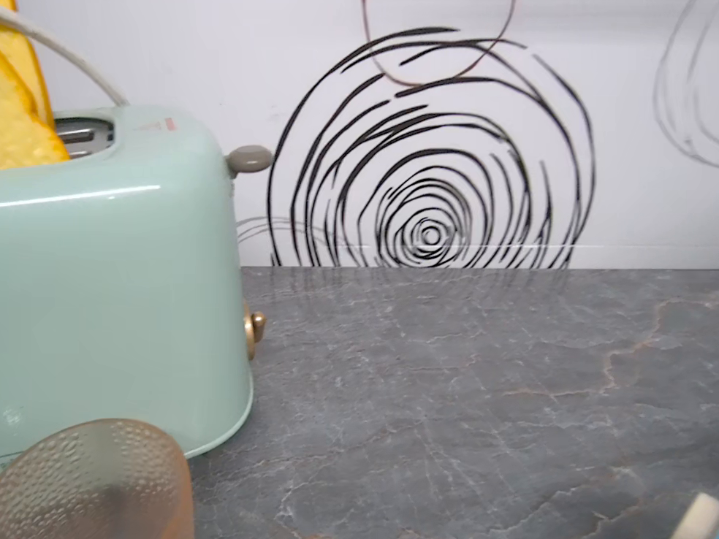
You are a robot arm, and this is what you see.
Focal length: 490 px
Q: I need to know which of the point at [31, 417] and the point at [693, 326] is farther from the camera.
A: the point at [693, 326]
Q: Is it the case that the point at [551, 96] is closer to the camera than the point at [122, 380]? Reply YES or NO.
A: NO
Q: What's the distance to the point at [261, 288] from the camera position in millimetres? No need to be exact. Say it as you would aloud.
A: four hundred forty-four millimetres
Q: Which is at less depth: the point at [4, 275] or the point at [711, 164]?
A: the point at [4, 275]
